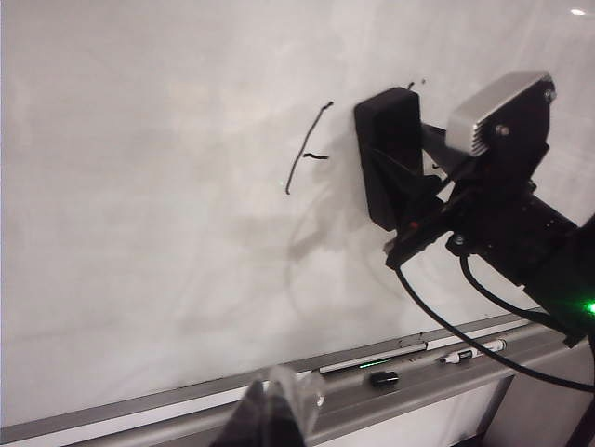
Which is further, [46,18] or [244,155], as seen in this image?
[244,155]

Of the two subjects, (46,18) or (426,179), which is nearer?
(46,18)

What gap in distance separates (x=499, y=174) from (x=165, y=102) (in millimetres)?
225

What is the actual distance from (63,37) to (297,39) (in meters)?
0.15

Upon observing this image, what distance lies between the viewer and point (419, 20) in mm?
342

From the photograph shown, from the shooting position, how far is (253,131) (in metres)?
0.32

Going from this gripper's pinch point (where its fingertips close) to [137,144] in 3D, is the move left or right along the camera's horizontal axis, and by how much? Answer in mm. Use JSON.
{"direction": "left", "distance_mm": 104}

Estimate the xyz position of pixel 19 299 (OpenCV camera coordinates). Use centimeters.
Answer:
(-20.1, 5.2, 29.7)

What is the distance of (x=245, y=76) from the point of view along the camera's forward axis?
299mm

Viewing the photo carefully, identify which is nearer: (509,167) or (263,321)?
(509,167)

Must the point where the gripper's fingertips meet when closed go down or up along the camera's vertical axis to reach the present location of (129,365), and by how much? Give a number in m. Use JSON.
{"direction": "down", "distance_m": 0.085}

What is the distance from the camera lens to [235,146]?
32.0 centimetres

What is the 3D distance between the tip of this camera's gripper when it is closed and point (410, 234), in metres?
0.23

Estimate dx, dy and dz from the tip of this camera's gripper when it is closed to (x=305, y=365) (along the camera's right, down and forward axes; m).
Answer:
(0.009, 0.124, 0.392)

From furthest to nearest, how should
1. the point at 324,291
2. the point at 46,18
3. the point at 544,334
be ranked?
the point at 544,334 > the point at 324,291 > the point at 46,18

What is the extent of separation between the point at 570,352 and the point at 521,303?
0.391 feet

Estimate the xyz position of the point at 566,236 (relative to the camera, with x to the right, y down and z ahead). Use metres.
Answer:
(0.170, 0.007, 0.276)

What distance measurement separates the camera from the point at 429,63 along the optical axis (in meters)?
0.37

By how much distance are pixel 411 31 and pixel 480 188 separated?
0.15 metres

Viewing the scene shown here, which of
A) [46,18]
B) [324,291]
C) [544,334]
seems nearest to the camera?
[46,18]

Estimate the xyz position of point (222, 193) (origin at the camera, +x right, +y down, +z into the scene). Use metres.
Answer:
(-0.065, -0.025, 0.334)

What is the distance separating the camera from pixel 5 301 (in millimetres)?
293

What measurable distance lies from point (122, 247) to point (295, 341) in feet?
0.73

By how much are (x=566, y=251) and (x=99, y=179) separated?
12.10 inches

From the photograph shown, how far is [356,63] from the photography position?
334mm

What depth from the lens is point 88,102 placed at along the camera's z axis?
0.26 meters

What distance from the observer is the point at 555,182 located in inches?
21.80
